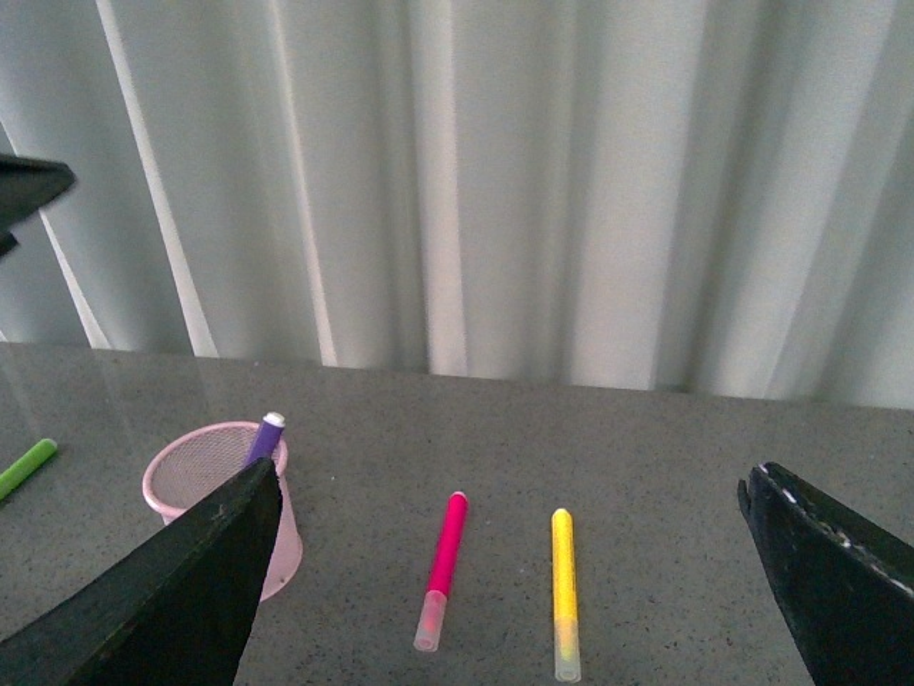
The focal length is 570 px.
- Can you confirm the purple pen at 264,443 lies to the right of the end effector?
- No
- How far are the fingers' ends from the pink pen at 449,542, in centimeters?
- Something like 35.1 centimetres.
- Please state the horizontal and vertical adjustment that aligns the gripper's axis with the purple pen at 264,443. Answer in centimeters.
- The gripper should go 13.7 centimetres to the left and 17.4 centimetres down.
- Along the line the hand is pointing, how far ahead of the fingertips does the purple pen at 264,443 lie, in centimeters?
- 22.0 centimetres ahead.
